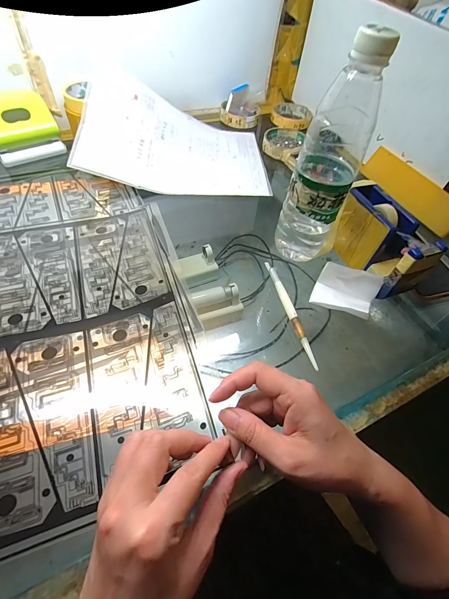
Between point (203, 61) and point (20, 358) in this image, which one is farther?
point (203, 61)

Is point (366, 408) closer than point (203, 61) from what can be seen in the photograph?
Yes

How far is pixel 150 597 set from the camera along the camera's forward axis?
0.514ft

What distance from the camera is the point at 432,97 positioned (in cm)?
43.3

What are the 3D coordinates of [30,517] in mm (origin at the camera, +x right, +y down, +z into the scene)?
(-139, 156, 213)

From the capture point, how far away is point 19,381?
26.9 centimetres

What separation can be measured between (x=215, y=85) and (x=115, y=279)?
499 mm

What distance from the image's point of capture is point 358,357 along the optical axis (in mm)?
514

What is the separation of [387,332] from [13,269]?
594 mm

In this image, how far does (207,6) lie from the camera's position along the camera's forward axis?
52.7 cm

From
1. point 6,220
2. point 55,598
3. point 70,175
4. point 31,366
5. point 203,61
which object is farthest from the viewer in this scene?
point 203,61

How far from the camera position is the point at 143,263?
0.363 m

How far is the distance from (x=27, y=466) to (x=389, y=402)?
323 millimetres

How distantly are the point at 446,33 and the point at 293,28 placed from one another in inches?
13.15

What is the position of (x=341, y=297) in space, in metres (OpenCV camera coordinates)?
(0.139, -0.002, 0.353)

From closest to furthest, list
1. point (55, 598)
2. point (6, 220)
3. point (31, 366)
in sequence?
point (55, 598), point (31, 366), point (6, 220)

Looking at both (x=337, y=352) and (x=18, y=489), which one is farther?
(x=337, y=352)

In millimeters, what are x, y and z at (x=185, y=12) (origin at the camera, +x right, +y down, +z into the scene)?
(-68, -500, 518)

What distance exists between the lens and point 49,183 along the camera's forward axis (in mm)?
447

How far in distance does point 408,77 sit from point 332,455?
1.812 feet

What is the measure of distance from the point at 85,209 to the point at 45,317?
18.1 cm

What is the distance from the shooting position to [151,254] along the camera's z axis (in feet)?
1.219

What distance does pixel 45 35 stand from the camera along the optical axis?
448mm
